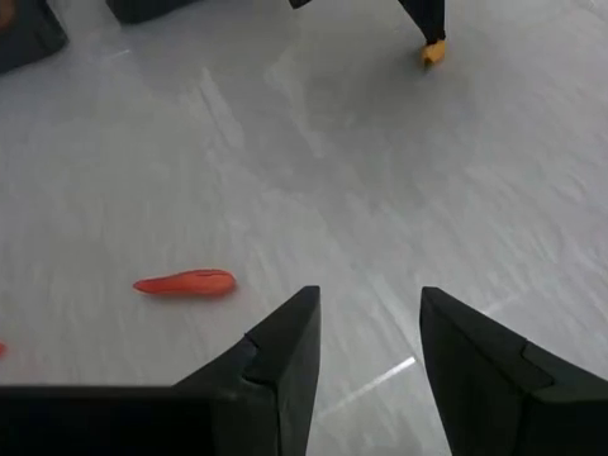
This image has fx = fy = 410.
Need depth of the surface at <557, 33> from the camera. 0.314m
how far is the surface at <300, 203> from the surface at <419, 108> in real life 0.116m
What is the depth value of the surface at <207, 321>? 0.238m
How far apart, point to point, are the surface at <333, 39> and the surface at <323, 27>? 0.022m
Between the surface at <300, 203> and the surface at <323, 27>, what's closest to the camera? the surface at <300, 203>
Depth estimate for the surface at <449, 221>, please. 0.244m
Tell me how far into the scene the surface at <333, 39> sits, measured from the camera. 0.354m
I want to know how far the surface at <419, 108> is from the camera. 0.296m
